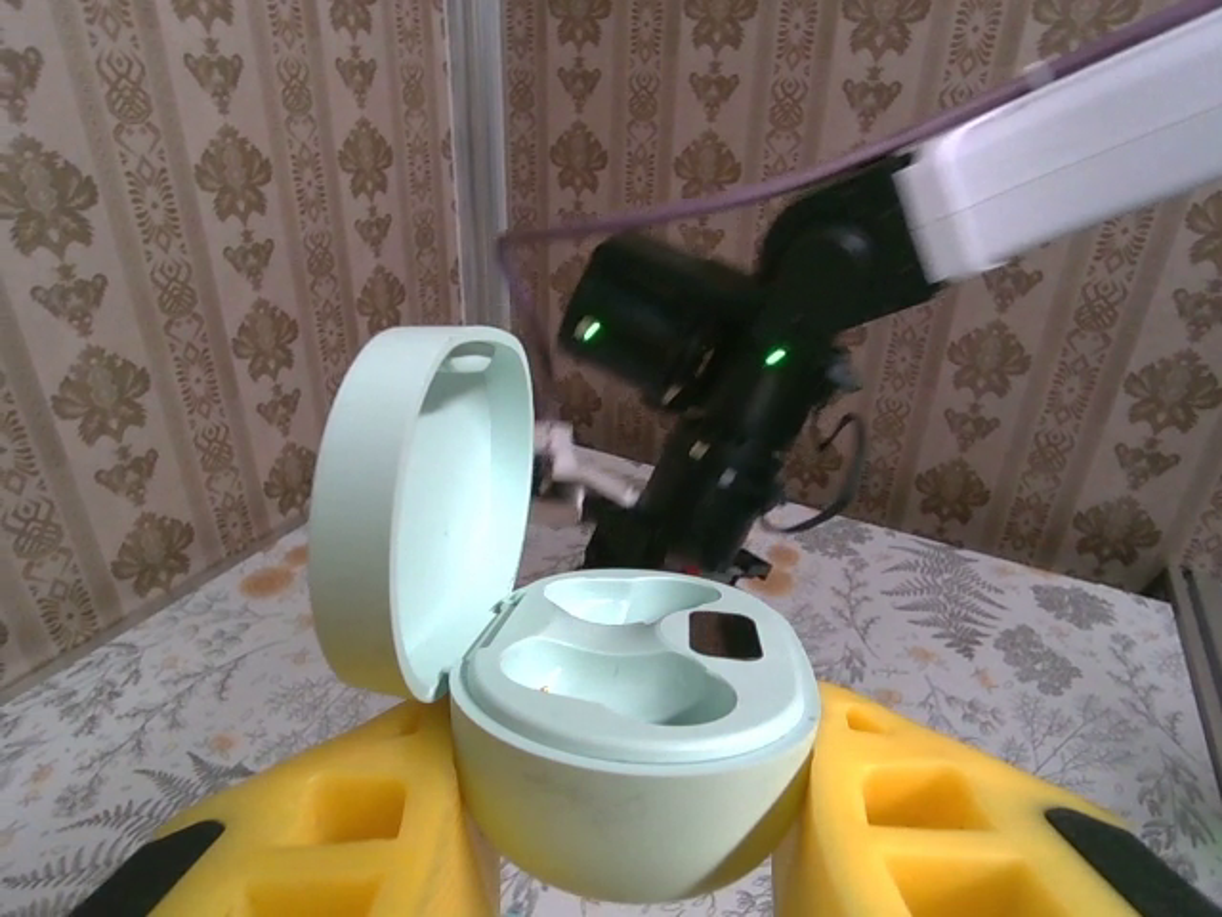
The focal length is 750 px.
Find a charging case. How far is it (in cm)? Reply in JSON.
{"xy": [669, 812], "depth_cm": 6.2}
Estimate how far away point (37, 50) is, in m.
0.45
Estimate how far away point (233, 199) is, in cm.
58.3
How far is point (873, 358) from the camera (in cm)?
70.5
